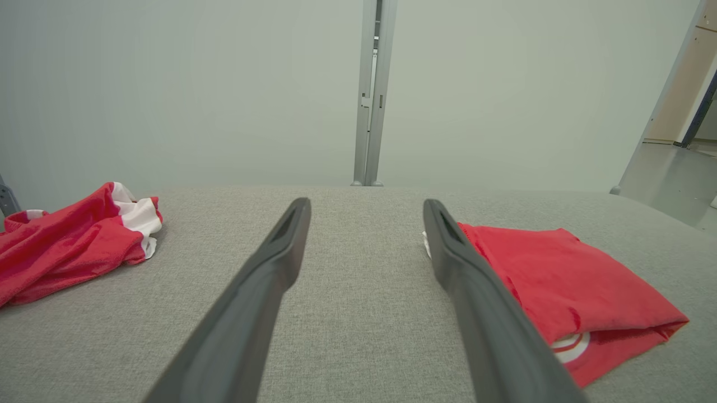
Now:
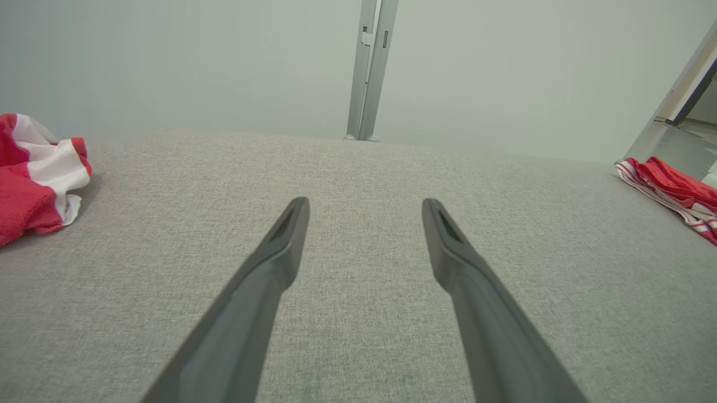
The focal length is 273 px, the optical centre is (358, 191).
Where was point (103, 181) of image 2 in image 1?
[168, 227]
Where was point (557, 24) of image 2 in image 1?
[527, 75]
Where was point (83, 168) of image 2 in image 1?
[157, 218]
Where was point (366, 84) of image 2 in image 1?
[367, 138]
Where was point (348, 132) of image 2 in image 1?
[355, 179]
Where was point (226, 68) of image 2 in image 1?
[251, 134]
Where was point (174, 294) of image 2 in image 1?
hidden
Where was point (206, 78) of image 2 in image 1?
[235, 142]
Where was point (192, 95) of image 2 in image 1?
[223, 156]
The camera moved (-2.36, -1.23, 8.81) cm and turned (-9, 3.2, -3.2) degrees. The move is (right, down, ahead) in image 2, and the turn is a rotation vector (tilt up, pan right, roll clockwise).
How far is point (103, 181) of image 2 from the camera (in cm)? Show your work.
Same point in image 1: (168, 227)
Lens distortion: too large to triangulate
Depth ≈ 26.0 cm
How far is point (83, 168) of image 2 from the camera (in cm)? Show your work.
Same point in image 1: (157, 218)
Lens distortion: too large to triangulate
Depth ≈ 23.2 cm
